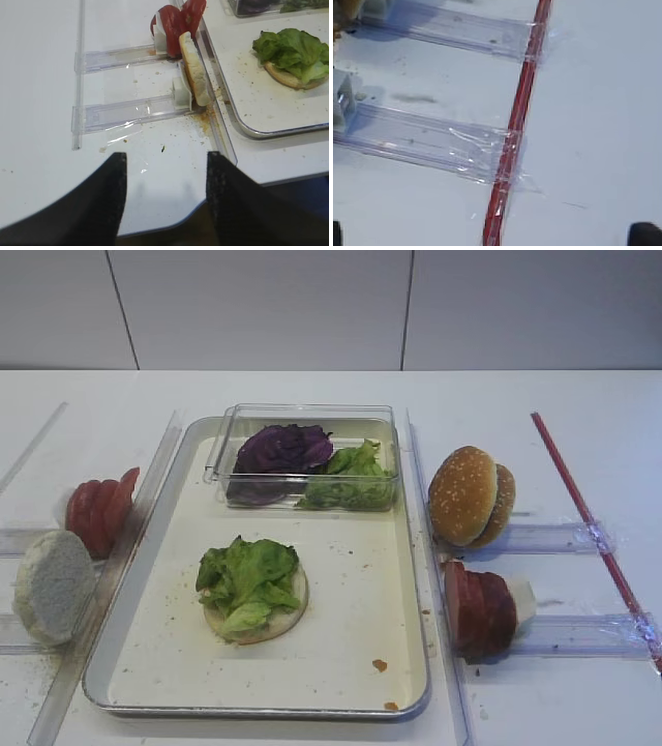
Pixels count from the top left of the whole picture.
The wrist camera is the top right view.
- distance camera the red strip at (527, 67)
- I'd say 385 mm.
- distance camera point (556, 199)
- I'd say 321 mm.
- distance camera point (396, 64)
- I'd say 376 mm.
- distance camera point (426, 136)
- I'd say 341 mm.
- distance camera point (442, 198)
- I'd say 315 mm.
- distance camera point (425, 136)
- I'd say 341 mm.
